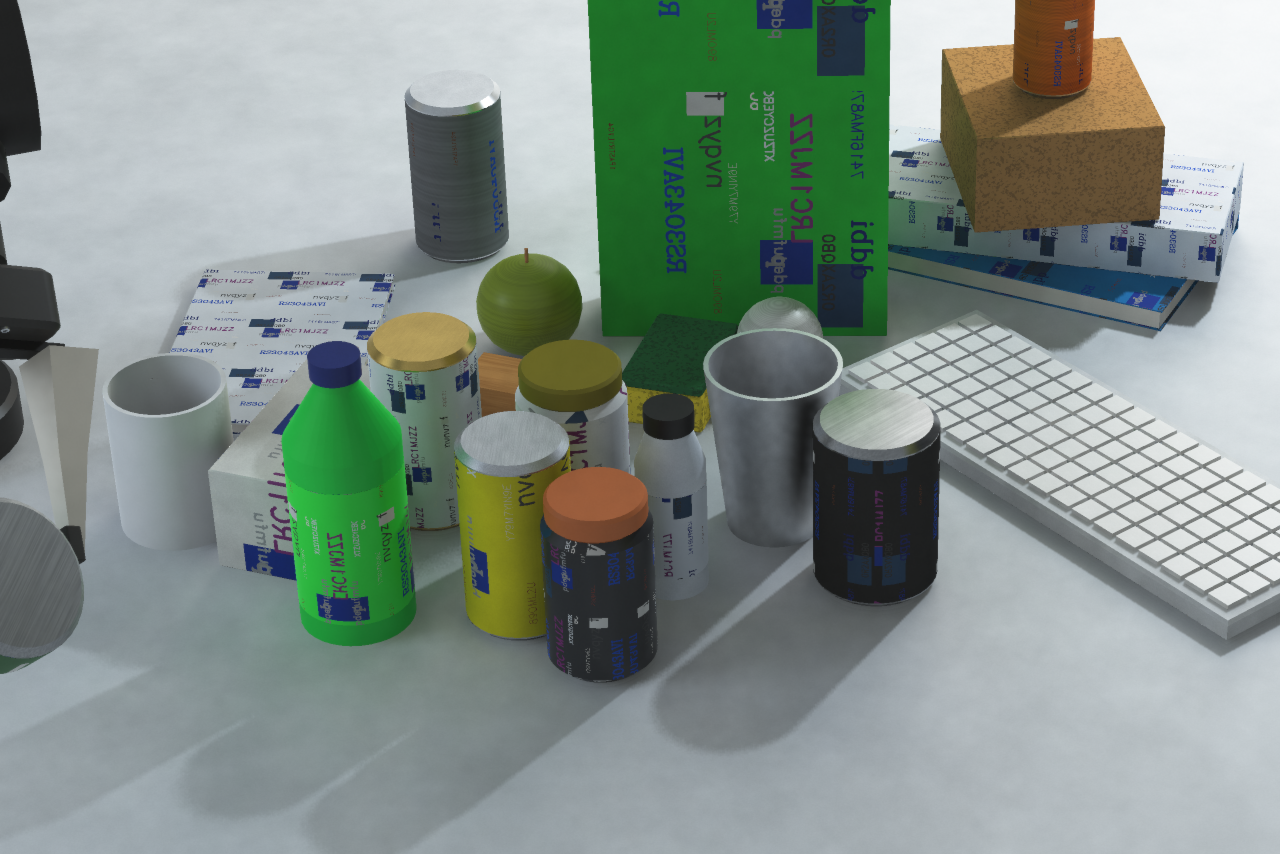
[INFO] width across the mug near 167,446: 0.07m
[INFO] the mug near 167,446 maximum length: 0.12m
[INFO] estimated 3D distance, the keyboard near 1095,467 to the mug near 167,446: 0.57m
